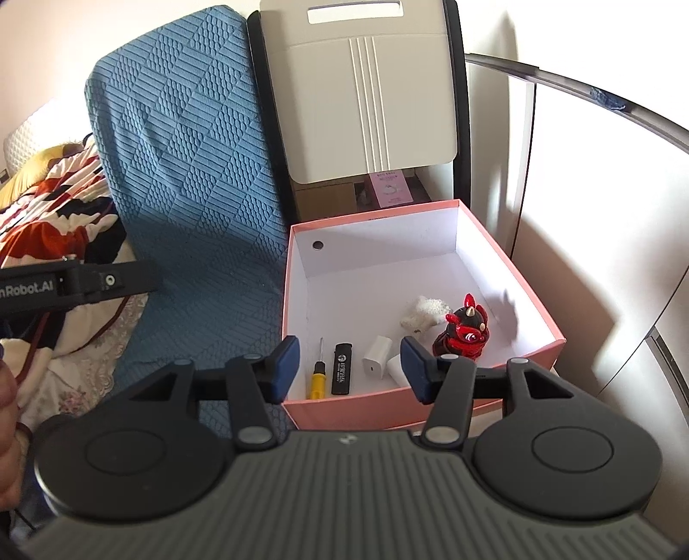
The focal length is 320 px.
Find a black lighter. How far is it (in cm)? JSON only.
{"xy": [342, 368], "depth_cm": 43.2}
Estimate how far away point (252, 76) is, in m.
0.426
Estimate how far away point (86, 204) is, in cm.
59.0
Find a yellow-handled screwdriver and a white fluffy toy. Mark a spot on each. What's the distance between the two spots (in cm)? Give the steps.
Yellow-handled screwdriver: at (318, 379), depth ≈ 41.3 cm
White fluffy toy: at (424, 310), depth ≈ 43.3 cm
Gap in the image plane ≈ 17.3 cm
Depth gap = 43.3 - 41.3 = 2.0 cm
Total distance = sqrt(gap in the image plane^2 + depth gap^2) = sqrt(17.3^2 + 2.0^2) = 17.4 cm
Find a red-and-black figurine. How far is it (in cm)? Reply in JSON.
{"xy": [463, 330], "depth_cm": 37.3}
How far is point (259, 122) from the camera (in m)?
0.468
